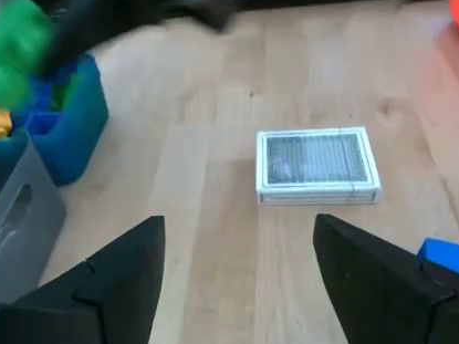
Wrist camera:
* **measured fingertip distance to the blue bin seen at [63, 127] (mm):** 233
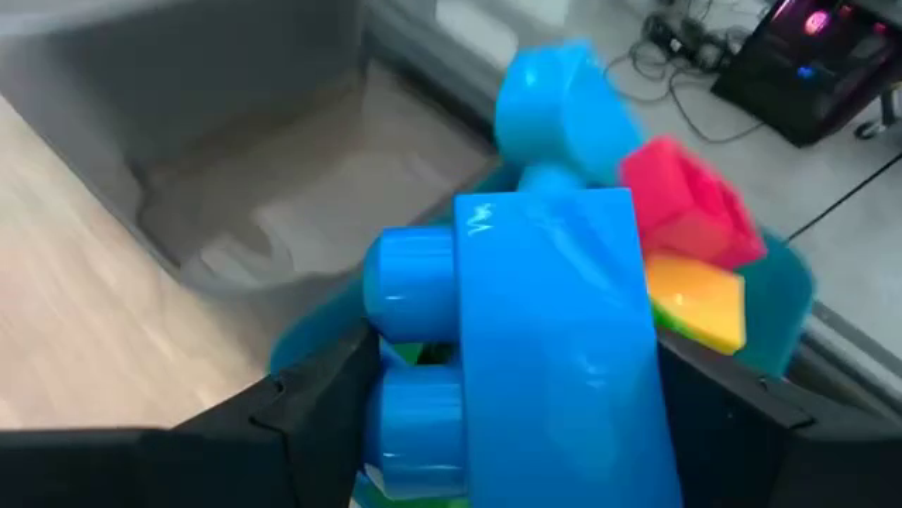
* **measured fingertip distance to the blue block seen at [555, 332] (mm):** 24
